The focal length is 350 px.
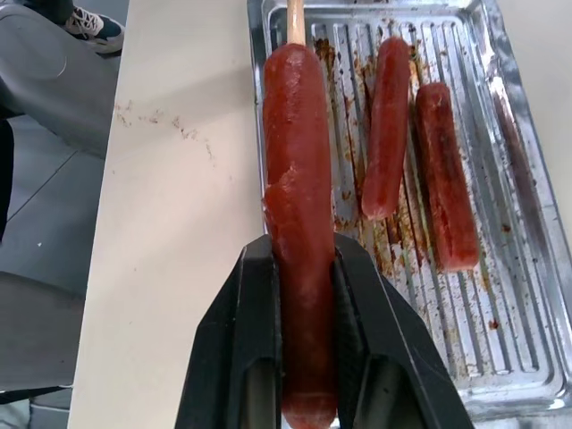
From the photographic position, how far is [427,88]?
184 mm

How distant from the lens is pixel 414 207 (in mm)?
181

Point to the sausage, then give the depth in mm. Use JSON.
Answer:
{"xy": [297, 224], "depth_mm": 78}

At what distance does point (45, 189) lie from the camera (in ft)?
2.74

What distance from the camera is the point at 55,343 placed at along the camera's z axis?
29.9 cm

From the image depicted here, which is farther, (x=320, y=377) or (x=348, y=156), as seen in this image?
(x=348, y=156)

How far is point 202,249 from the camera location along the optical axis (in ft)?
0.55

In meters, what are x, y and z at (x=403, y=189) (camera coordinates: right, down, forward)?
(0.063, -0.013, 0.184)

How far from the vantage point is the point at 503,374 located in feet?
0.55

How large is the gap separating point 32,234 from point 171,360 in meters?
0.84

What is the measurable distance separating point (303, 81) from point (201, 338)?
64 millimetres

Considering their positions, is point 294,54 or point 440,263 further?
point 440,263

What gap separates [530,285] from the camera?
0.17m

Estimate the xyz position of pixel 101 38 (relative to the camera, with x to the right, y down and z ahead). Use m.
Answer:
(-0.456, -0.442, 0.884)

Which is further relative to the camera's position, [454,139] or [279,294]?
[454,139]

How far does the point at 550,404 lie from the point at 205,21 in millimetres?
256

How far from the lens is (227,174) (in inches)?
7.03

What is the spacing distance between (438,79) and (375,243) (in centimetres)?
10.1
